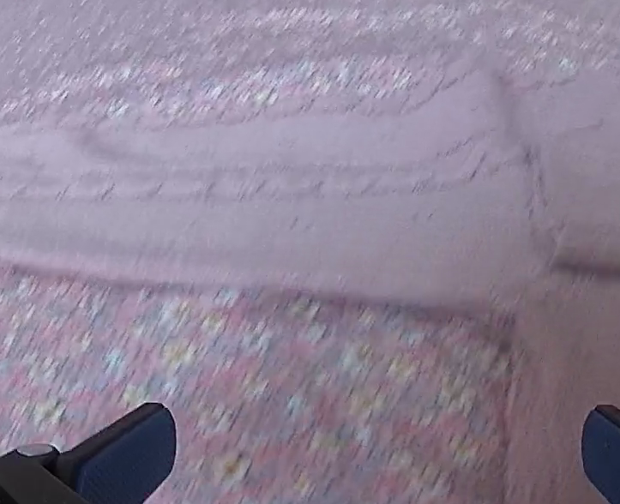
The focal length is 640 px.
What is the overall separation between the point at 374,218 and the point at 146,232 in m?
0.102

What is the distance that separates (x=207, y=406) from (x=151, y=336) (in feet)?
0.135

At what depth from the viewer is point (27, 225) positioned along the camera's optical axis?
293 mm

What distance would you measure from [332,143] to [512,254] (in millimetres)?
113

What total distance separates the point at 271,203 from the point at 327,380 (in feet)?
0.329

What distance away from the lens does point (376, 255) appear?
0.261 meters

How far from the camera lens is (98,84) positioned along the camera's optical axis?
39.6 cm

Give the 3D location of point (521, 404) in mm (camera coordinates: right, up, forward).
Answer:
(70, -51, 203)

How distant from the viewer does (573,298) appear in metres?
0.235

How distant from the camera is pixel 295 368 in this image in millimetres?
223

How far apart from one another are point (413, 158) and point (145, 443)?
0.719 feet

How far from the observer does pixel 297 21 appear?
1.460 feet

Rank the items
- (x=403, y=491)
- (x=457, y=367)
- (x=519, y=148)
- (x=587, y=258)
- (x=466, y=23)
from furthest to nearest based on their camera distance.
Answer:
(x=466, y=23) → (x=519, y=148) → (x=587, y=258) → (x=457, y=367) → (x=403, y=491)

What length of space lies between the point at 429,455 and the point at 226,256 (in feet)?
0.393

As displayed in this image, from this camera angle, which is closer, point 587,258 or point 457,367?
point 457,367

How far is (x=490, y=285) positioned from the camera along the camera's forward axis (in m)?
0.243

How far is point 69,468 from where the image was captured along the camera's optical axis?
0.330 feet

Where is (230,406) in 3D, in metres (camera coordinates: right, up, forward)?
(-0.028, -0.052, 0.213)

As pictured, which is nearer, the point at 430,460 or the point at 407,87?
the point at 430,460

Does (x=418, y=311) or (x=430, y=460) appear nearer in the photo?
(x=430, y=460)

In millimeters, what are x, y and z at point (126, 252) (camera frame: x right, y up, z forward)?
(-81, 0, 273)

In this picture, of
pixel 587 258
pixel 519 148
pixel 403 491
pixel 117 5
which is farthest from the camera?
pixel 117 5

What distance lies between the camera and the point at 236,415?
21.0cm
